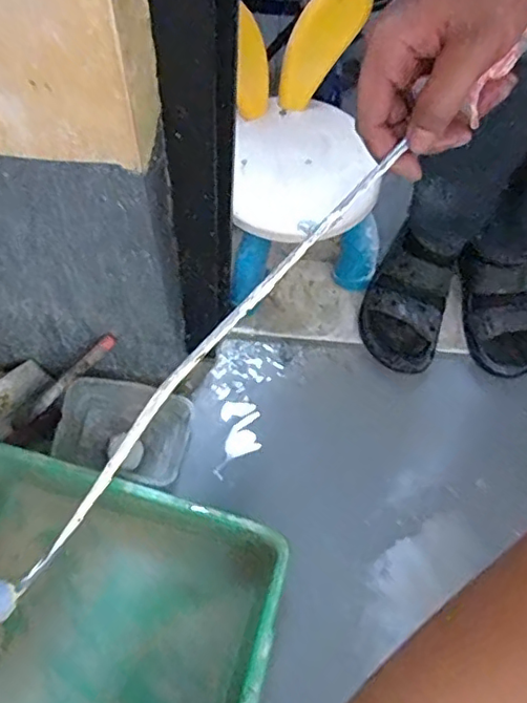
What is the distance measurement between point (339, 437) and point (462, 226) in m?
0.355

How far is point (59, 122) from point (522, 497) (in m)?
0.777

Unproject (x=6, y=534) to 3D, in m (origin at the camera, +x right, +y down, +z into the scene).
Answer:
(-0.324, 0.228, 0.779)

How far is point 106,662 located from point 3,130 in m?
0.627

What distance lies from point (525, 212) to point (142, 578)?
0.724 metres

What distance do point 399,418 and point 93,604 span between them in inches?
19.04

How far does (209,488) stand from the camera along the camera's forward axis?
0.843m

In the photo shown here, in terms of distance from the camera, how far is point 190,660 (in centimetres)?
75.3

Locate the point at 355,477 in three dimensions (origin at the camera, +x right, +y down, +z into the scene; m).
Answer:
(0.132, 0.178, 0.882)

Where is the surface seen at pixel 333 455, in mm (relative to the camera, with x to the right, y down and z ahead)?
(101, 148, 889)

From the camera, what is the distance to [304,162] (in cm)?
78.5

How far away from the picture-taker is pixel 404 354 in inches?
34.28

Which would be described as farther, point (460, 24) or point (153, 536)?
point (153, 536)

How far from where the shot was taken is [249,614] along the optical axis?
77.2 cm

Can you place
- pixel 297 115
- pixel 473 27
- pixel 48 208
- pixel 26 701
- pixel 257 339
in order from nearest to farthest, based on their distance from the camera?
pixel 473 27 → pixel 48 208 → pixel 26 701 → pixel 297 115 → pixel 257 339

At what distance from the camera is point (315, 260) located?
961 millimetres

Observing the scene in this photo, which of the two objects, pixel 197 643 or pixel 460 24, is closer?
pixel 460 24

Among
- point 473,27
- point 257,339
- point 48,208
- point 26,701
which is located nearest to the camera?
point 473,27

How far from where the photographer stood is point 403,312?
2.872ft

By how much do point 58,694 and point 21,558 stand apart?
160 millimetres

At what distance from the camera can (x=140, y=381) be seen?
84.3cm

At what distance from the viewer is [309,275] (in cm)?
95.0

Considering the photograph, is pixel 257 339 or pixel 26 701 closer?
pixel 26 701
